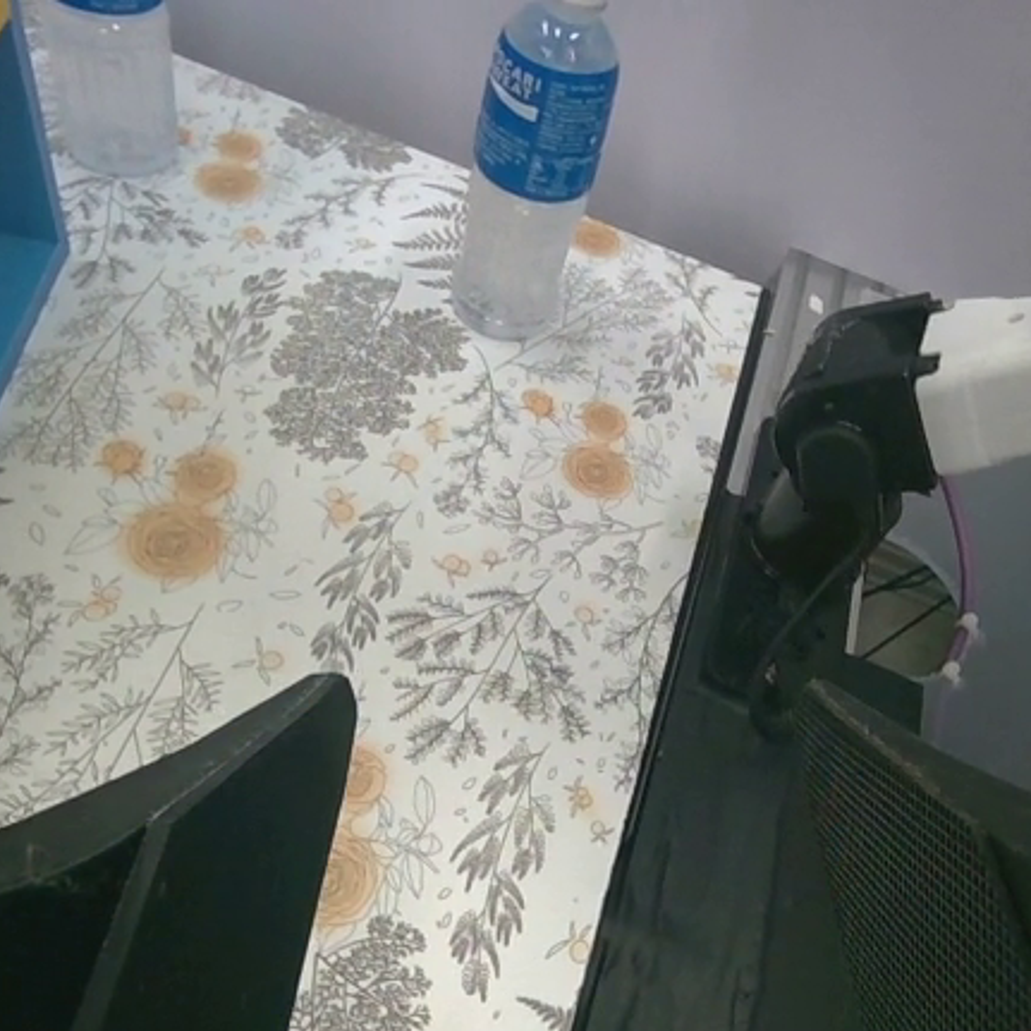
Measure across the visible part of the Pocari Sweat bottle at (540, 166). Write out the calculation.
Actual size ~ 6.3 cm
Edge pixels: (475, 152), (594, 179)
Size in the image = sqrt((594 - 475)**2 + (179 - 152)**2) = 122 px
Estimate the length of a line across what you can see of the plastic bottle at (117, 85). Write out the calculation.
Actual size ~ 6.3 cm
Edge pixels: (57, 90), (171, 82)
Size in the image = sqrt((171 - 57)**2 + (90 - 82)**2) = 114 px
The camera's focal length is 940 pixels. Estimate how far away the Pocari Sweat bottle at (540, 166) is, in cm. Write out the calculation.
Distance = focal length * actual size / size in the image = 940 * 6.3 / 122 = 48.5 cm
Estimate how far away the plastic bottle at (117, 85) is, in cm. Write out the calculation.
Distance = focal length * actual size / size in the image = 940 * 6.3 / 114 = 51.9 cm
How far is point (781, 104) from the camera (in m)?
0.615
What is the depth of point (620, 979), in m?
0.368
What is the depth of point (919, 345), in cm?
39.1
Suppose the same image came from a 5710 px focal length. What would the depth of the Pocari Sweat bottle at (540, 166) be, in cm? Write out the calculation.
Distance = focal length * actual size / size in the image = 5710 * 6.3 / 122 = 294.9 cm
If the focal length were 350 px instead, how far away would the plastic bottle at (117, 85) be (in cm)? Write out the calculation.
Distance = focal length * actual size / size in the image = 350 * 6.3 / 114 = 19.3 cm
